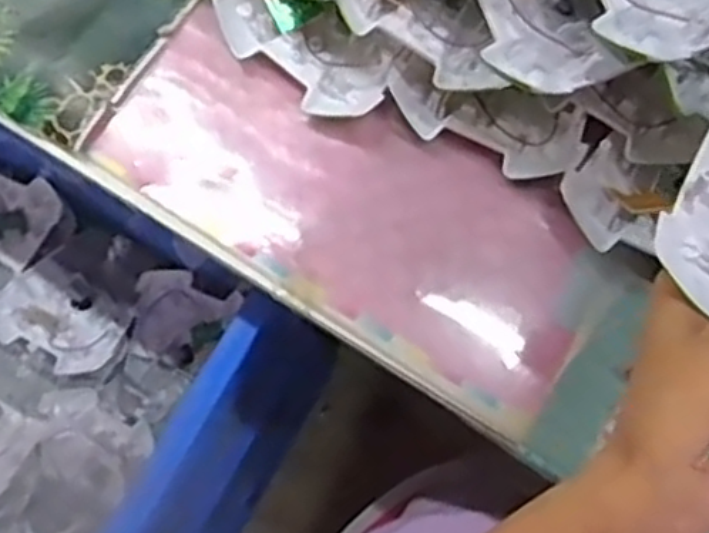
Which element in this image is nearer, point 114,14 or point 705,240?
point 705,240

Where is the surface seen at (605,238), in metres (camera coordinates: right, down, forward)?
(0.120, -0.013, 0.425)

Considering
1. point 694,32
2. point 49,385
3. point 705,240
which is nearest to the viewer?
point 705,240

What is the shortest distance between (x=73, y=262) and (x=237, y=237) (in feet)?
0.98

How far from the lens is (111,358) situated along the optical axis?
2.215ft

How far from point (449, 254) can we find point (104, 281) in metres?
0.35

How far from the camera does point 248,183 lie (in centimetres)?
46.0

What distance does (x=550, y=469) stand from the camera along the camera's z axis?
0.43 m

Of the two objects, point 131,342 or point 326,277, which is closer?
point 326,277

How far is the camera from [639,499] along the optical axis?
0.29m

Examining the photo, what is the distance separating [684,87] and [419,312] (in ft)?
0.54

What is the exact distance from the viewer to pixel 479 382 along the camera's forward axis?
43.9 cm

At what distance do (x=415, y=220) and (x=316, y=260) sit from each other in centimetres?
5.4

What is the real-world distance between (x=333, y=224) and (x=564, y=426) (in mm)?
149

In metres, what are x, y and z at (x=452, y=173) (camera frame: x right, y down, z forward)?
(0.050, -0.048, 0.457)

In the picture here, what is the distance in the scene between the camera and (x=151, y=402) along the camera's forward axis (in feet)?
2.23

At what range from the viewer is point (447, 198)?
45.7cm

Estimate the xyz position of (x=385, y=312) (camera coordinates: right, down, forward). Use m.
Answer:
(0.015, 0.022, 0.448)

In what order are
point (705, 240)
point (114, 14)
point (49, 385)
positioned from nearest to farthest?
point (705, 240) < point (114, 14) < point (49, 385)

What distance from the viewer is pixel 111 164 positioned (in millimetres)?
464

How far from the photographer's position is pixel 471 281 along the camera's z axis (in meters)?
0.45
